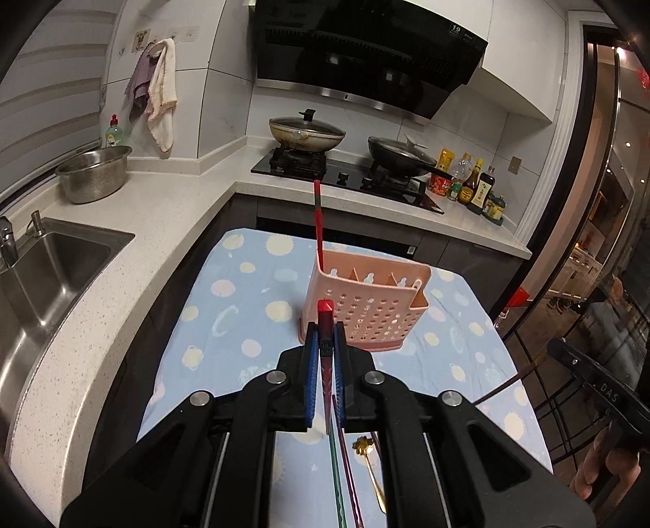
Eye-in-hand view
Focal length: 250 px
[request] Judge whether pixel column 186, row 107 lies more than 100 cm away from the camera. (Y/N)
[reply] N
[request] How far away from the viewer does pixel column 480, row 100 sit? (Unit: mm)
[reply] Roughly 1009 mm from the viewpoint.
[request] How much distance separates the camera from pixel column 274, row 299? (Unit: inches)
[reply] It's about 17.2 in away.
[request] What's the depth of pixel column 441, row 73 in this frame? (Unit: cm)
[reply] That's 72.3 cm.
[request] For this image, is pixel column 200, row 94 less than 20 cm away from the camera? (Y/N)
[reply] N
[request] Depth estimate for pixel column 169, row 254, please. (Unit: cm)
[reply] 37.8 cm, roughly.
